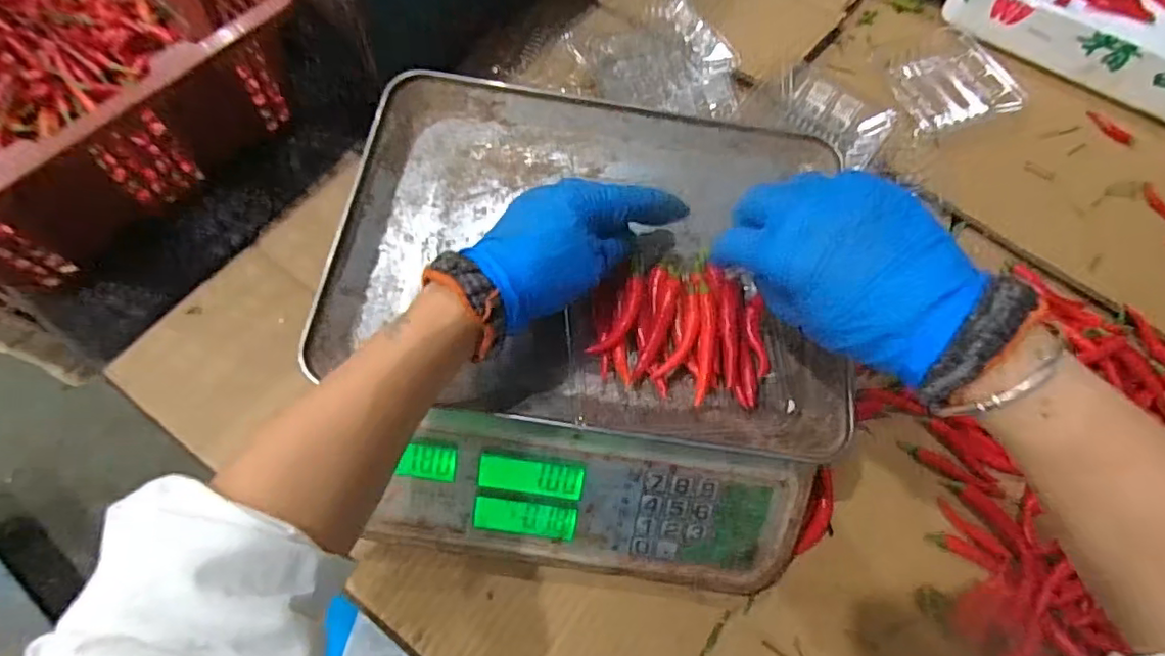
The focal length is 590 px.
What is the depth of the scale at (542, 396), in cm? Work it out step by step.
Opposite edges: (316, 296), (856, 386)
Real span ≈ 39.5 cm
Apparent span = √((856 − 316)² + (386 − 296)²) = 547 px
Distance from the camera = focal length × real span ÷ apparent span = 590 × 39.5 ÷ 547 = 42.6 cm
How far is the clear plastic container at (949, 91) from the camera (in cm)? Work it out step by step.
Opposite edges: (913, 134), (1014, 78)
Real span ≈ 11.9 cm
Apparent span = √((1014 − 913)² + (134 − 78)²) = 115 px
Distance from the camera = focal length × real span ÷ apparent span = 590 × 11.9 ÷ 115 = 61.1 cm
